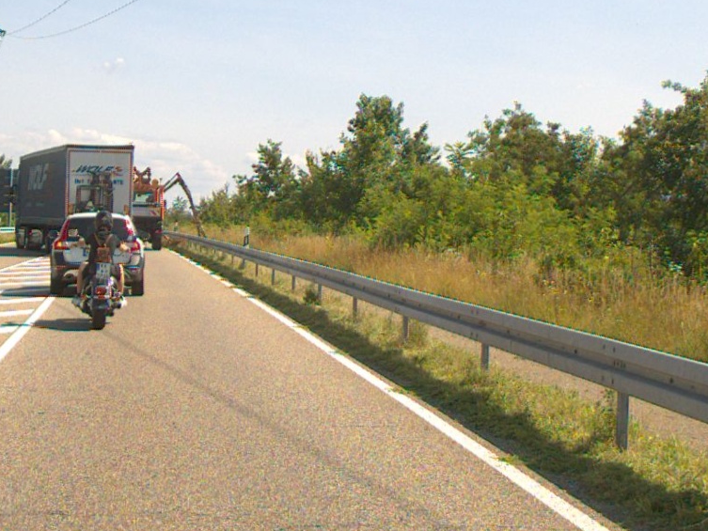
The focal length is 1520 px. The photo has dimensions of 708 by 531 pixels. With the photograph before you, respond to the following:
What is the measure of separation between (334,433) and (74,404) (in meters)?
2.52

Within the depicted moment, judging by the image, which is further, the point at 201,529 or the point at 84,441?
the point at 84,441

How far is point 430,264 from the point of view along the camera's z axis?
107ft

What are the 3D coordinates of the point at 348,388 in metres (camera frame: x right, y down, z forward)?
(-0.05, 1.06, 13.86)

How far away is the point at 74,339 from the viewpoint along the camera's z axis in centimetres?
1854

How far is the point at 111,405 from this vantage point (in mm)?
12095

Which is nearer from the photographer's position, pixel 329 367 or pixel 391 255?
pixel 329 367

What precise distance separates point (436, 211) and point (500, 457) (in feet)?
114

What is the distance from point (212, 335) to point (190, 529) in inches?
485

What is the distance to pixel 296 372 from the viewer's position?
15.3 meters

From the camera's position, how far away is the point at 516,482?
9.14 meters

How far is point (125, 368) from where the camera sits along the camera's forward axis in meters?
15.2

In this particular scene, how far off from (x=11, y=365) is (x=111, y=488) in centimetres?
710

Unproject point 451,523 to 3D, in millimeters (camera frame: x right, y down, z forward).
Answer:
(487, 1242, 7787)

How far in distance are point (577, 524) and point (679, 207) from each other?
35312 millimetres

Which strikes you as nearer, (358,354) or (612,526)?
(612,526)

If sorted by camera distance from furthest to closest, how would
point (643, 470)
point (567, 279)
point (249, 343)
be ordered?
point (567, 279), point (249, 343), point (643, 470)

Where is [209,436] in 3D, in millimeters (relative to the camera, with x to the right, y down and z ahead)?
(-1005, 1137, 10555)

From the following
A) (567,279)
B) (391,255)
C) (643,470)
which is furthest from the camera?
(391,255)

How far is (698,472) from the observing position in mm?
9093

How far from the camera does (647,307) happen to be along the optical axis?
1928 centimetres

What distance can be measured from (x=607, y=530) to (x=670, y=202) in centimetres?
3507

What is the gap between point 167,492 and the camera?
27.4ft
